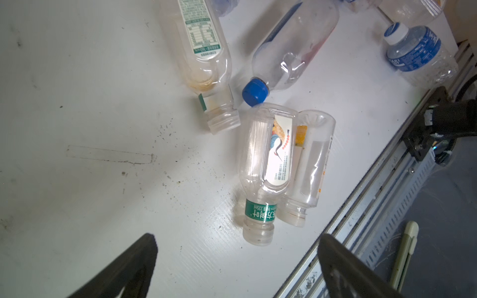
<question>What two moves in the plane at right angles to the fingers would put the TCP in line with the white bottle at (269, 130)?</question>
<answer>36 millimeters to the right, 18 millimeters up</answer>
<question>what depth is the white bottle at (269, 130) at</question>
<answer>191 millimeters</answer>
